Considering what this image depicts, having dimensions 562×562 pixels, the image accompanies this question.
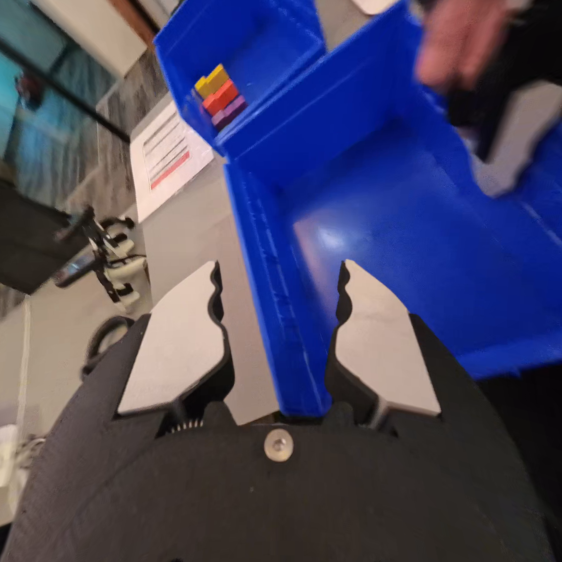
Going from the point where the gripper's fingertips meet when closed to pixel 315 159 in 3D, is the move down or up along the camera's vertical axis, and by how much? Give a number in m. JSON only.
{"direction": "up", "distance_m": 0.146}

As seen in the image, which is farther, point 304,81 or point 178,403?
point 304,81

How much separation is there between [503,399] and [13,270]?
142.7 cm

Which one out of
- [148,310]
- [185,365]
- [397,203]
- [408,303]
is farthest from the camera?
[148,310]

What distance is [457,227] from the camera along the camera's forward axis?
223mm

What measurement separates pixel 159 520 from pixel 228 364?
0.04 meters

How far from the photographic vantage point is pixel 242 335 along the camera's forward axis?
0.31 meters

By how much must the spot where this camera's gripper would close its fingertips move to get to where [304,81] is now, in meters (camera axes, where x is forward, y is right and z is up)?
(0.085, 0.023, 0.182)

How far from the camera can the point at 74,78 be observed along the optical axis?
13.595ft

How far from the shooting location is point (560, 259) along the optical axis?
16.5 cm

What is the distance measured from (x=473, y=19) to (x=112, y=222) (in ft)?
2.74

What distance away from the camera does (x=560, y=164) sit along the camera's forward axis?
0.14 meters

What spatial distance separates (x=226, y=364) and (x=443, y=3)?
19.9cm

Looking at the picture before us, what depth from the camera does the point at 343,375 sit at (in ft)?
0.22

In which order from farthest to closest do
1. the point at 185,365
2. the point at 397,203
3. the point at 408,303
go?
1. the point at 397,203
2. the point at 408,303
3. the point at 185,365

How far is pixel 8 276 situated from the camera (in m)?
0.92

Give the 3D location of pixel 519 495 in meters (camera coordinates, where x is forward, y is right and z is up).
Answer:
(0.046, 0.046, -0.042)

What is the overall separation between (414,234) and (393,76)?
16.3 centimetres

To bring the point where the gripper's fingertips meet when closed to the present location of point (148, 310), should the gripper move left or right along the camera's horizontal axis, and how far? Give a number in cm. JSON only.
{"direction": "left", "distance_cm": 34.3}

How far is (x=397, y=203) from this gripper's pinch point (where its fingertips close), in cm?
18.5

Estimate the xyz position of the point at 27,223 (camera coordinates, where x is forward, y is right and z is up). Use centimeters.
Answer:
(80.8, -86.7, 19.6)

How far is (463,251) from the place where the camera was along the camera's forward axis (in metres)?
0.22

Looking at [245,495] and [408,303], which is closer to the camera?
[245,495]

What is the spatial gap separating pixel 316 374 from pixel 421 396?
161 millimetres

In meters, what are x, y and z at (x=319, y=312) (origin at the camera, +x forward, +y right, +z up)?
(0.266, 0.044, -0.036)

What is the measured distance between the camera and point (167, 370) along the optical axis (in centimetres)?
6.8
